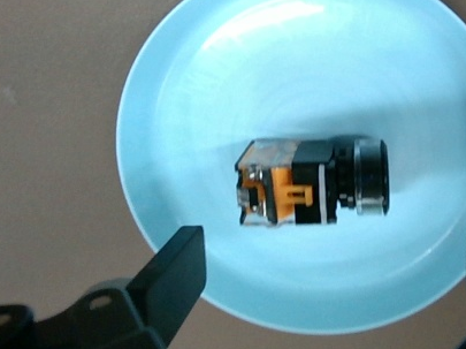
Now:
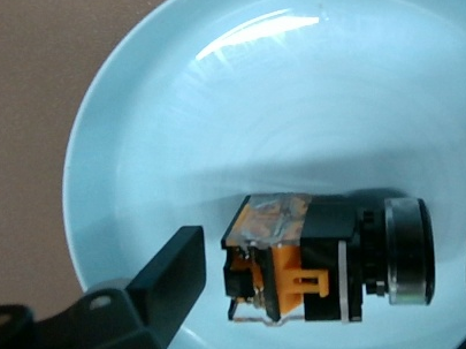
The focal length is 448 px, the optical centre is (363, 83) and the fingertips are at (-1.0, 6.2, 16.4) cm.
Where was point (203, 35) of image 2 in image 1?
[218, 18]
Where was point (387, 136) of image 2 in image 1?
[357, 94]
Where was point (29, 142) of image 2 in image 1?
[86, 102]
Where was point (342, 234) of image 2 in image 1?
[321, 160]
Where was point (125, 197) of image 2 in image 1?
[161, 144]
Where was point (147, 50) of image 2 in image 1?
[177, 30]
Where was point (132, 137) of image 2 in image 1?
[166, 97]
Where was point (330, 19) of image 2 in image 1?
[314, 6]
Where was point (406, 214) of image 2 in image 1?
[369, 149]
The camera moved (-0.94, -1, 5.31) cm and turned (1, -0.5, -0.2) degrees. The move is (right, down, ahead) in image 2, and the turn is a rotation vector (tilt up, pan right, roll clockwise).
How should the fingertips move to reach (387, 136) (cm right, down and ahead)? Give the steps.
Match in image 1: (357, 94)
Lens distortion: small
Corrected for the turn = (357, 94) rotated by (-1, 0.5, 0.2) degrees = (361, 102)
Shift in y = 102 - 136 = -34 px
Pixels from centre = 102 - 83 = 19 px
Depth = (focal length * move down - pixels from centre * move ahead) / shift = (448 * (-1) - 19 * 5.31) / (-34) = (-448 - 100.89) / (-34) = -548.89 / (-34) = 16.1 cm
Right of the camera = (x - centre x) * depth / focal length = (387 - 363) * 16.1 / 448 = 0.9 cm
Down from the camera = (y - centre y) * depth / focal length = (136 - 83) * 16.1 / 448 = 1.9 cm
From the fingertips = (right, down, depth) - fingertips = (0.9, 1.9, 16.1) - (-1.0, 6.2, 16.4) = (1.9, -4.3, -0.3) cm
Between the fingers? no
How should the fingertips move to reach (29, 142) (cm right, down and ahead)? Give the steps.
Match in image 1: (86, 102)
Lens distortion: small
Corrected for the turn = (86, 102) rotated by (-1, 0.5, 0.2) degrees = (91, 109)
Shift in x = 91 - 29 = 62 px
Pixels from centre = 91 - 363 = -272 px
Depth = (focal length * move right - pixels from centre * move ahead) / shift = (448 * (-0.94) - (-272) * 5.31) / 62 = (-421.12 - (-1444.32)) / 62 = 1023.2 / 62 = 16.5 cm
Right of the camera: about -12.5 cm
Down from the camera: about 2.2 cm
From the fingertips = (right, down, depth) - fingertips = (-12.5, 2.2, 16.5) - (-1.0, 6.2, 16.4) = (-11.5, -4.0, 0.1) cm
Between the fingers? no
